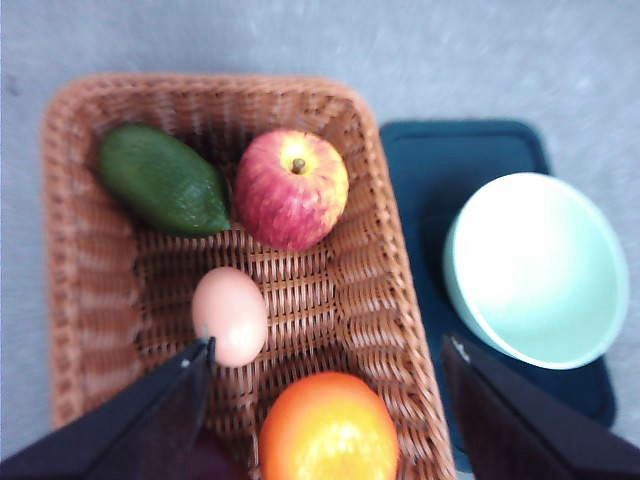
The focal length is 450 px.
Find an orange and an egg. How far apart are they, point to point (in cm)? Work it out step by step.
Orange: at (327, 429), depth ≈ 24.0 cm
Egg: at (227, 305), depth ≈ 26.4 cm
Difference in the image plane ≈ 8.5 cm
Depth difference = 26.4 − 24.0 = 2.4 cm
Straight-line distance = √(difference in the image plane² + depth difference²) = √(8.5² + 2.4²) = 8.8 cm
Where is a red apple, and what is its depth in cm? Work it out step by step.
Pixel: (292, 180)
Edge pixels: (282, 248), (299, 131)
Size in the image = √((299 − 282)² + (248 − 131)²) = 118 px
Real size ≈ 7.4 cm
Distance = focal length × real size / size in the image = 450 × 7.4 / 118 = 28.2 cm
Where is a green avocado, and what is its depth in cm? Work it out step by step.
Pixel: (167, 184)
Edge pixels: (140, 215), (192, 150)
Size in the image = √((192 − 140)² + (215 − 150)²) = 83 px
Real size ≈ 4.8 cm
Distance = focal length × real size / size in the image = 450 × 4.8 / 83 = 26.0 cm
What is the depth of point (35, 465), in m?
0.071
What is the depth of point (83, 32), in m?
0.331
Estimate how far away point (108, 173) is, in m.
0.256
